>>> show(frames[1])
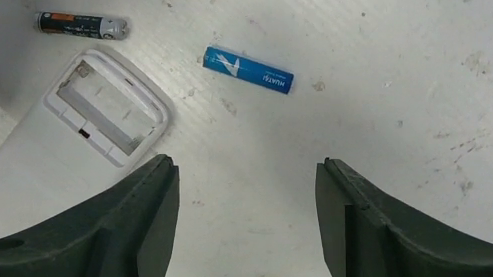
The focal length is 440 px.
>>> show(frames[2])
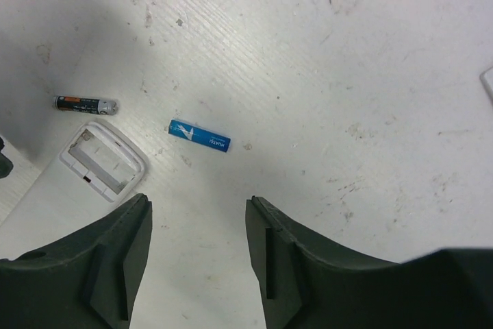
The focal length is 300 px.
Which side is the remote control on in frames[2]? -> left
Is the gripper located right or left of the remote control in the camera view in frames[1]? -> right
